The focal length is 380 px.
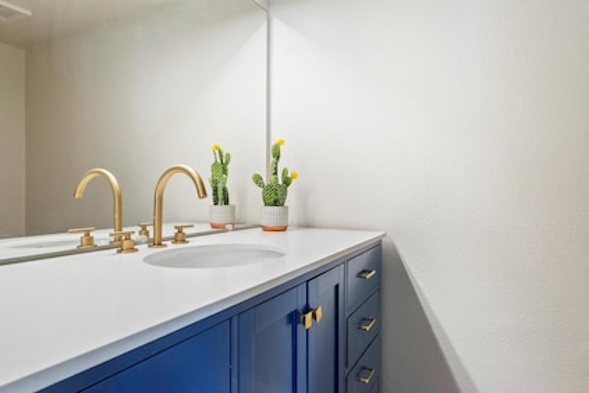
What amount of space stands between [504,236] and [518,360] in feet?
1.50

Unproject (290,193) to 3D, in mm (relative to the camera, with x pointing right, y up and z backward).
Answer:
(-23, 20, -1873)

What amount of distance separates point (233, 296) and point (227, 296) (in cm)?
2

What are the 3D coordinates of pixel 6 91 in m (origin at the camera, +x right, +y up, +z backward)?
(-0.69, 0.25, -0.89)

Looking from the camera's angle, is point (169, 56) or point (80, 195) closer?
point (80, 195)

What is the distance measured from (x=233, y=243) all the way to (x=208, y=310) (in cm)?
74

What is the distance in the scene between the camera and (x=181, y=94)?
1.50m

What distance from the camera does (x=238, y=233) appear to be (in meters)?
1.68

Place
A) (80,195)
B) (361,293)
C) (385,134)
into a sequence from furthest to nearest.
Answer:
(385,134)
(361,293)
(80,195)

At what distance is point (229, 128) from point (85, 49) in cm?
74

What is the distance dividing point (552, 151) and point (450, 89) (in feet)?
1.39

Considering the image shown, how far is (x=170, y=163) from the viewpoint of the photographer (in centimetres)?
141

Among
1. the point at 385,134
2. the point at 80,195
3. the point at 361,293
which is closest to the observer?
the point at 80,195

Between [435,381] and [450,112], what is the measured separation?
1091 mm

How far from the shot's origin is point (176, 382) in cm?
58

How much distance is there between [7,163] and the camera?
2.93 ft

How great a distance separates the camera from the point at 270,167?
191cm

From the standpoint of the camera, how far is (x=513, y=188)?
143 cm

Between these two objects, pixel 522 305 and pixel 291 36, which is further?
pixel 291 36

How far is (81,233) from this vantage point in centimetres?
111

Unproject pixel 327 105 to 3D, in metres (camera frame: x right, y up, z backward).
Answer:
(0.15, 0.43, -1.78)

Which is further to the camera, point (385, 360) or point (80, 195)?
point (385, 360)

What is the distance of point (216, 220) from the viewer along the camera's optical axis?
5.54 ft
